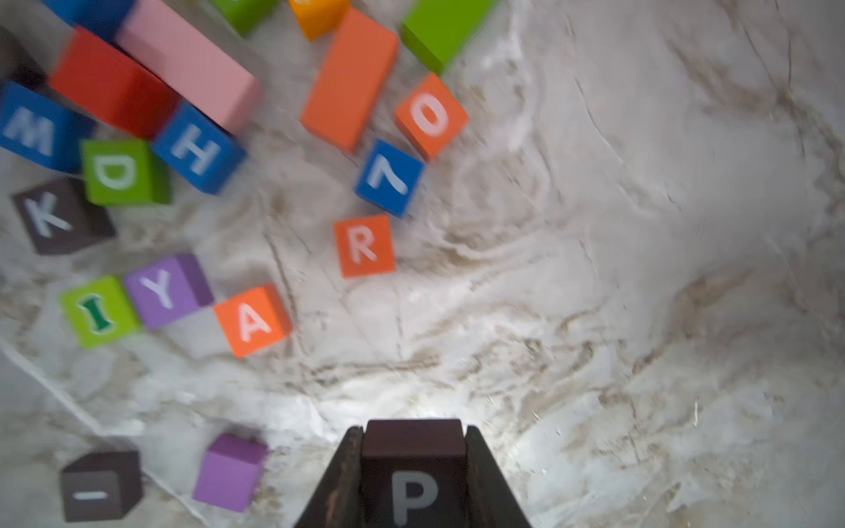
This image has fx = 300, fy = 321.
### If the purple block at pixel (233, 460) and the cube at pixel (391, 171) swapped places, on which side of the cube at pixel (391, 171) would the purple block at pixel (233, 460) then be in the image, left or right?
right

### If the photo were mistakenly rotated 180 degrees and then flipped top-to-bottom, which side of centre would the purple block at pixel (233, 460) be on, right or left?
right

